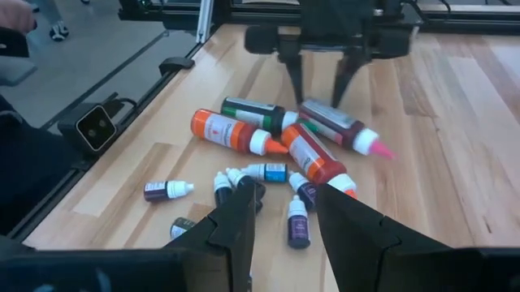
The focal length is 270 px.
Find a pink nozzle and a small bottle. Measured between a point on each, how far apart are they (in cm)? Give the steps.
Pink nozzle: pixel (378, 149), depth ≈ 29.7 cm
Small bottle: pixel (217, 128), depth ≈ 30.2 cm
Difference in the image plane ≈ 18.3 cm
Depth difference = 30.2 − 29.7 = 0.5 cm
Distance = √(difference in the image plane² + depth difference²) = √(18.3² + 0.5²) = 18.3 cm
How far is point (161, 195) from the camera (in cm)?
25.8
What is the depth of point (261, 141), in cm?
28.6
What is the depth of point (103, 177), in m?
0.294
